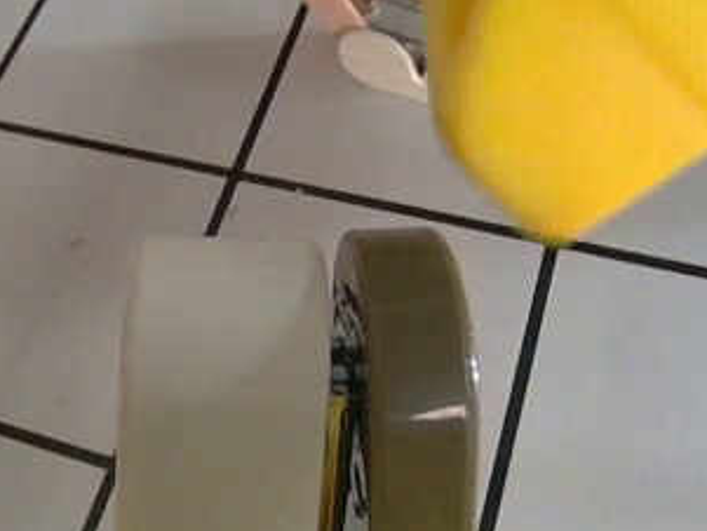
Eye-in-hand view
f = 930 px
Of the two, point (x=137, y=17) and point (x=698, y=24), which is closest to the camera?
Point (x=698, y=24).
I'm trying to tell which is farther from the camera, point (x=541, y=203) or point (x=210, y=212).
Point (x=210, y=212).
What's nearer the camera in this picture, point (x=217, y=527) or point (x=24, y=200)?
Point (x=217, y=527).
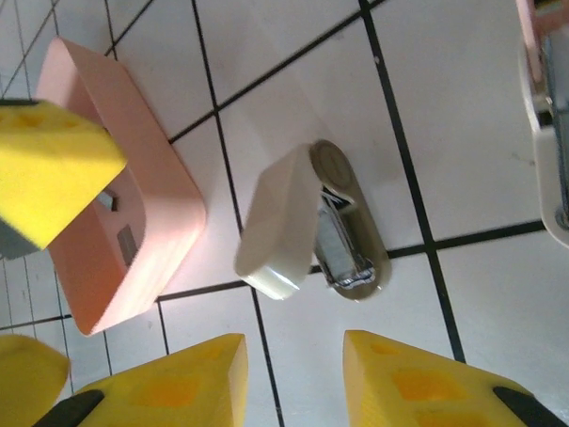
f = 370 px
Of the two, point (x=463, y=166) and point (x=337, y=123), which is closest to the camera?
Point (x=463, y=166).
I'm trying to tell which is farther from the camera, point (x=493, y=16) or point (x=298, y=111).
Point (x=298, y=111).
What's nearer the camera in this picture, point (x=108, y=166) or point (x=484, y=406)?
Point (x=484, y=406).
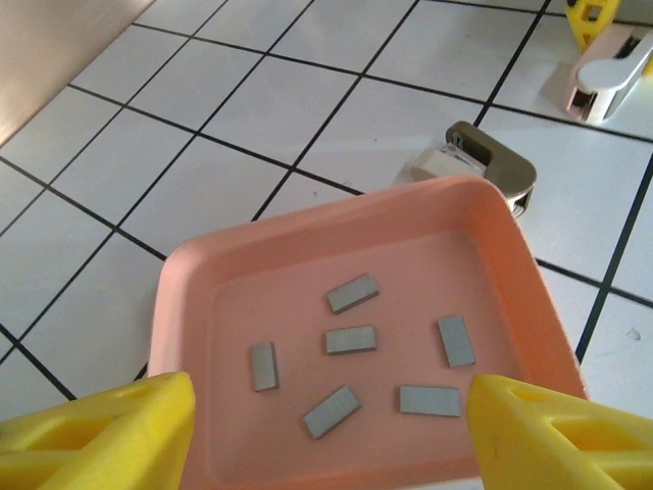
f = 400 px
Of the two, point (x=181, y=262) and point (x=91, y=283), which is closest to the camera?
Point (x=181, y=262).
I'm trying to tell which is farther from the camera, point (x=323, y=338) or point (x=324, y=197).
Point (x=324, y=197).
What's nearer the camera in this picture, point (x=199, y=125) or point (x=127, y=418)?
Point (x=127, y=418).
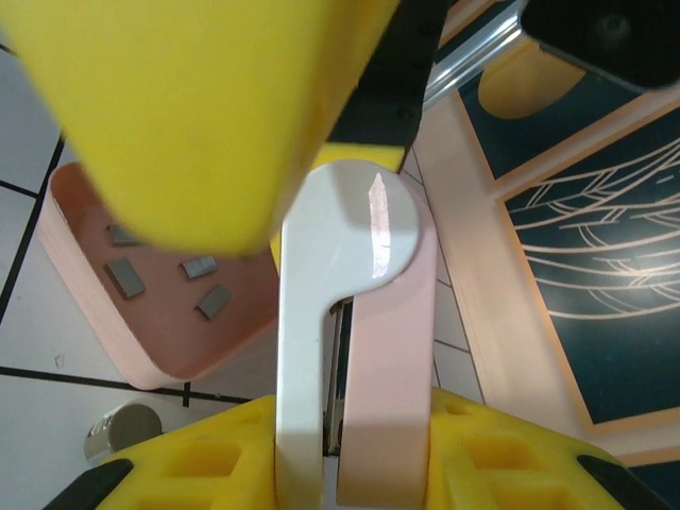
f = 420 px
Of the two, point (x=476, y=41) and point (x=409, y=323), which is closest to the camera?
Point (x=409, y=323).
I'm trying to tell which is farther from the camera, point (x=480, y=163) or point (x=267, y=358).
Point (x=480, y=163).
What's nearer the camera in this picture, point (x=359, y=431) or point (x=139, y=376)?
Point (x=359, y=431).
